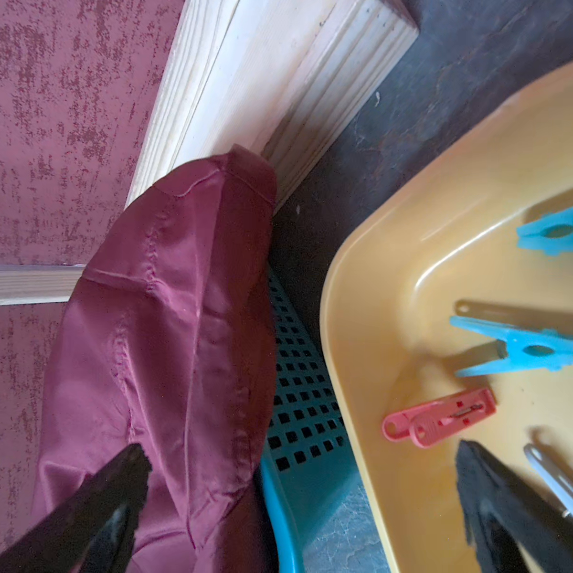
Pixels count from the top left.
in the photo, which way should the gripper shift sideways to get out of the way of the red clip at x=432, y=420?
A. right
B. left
B.
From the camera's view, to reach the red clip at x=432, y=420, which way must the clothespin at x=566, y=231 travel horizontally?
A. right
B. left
B.
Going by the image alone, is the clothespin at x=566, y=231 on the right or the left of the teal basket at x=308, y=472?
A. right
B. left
A.
